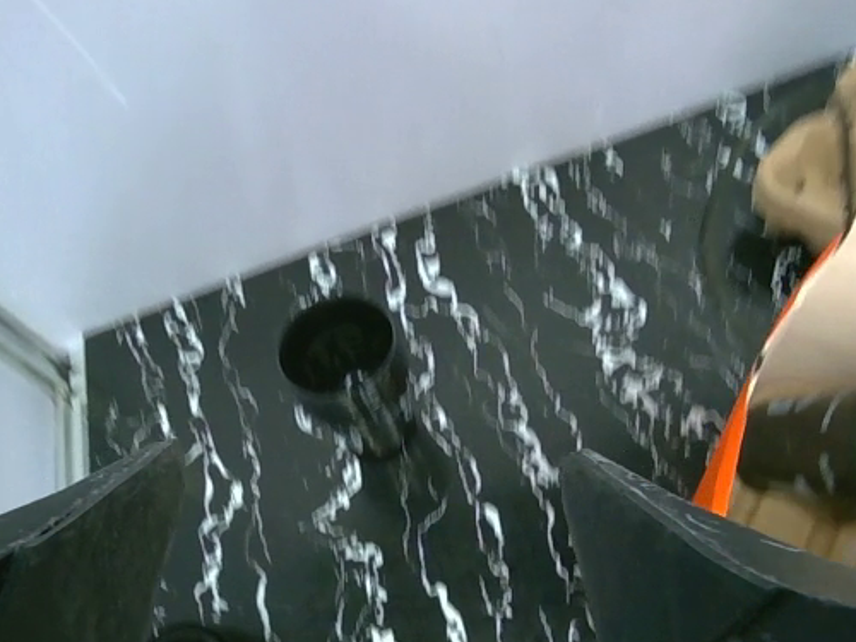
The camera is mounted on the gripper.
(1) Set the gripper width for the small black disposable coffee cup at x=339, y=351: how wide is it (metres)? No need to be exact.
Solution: Maybe 0.08 m.
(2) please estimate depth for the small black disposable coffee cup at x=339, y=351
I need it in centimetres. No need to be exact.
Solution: The depth is 55 cm.
